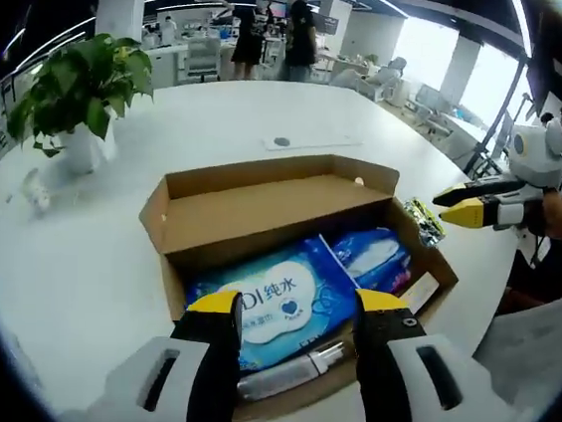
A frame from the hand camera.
Query: Is the opened shoe box at x=272, y=211 in excess of 10 cm from the lens? (Y/N)
Result: Y
Query: Out of point x=228, y=59 and point x=234, y=154, which is closer in?
Result: Point x=234, y=154
Query: Let me know the depth of point x=320, y=134. I need it in cm.
Result: 54.5 cm
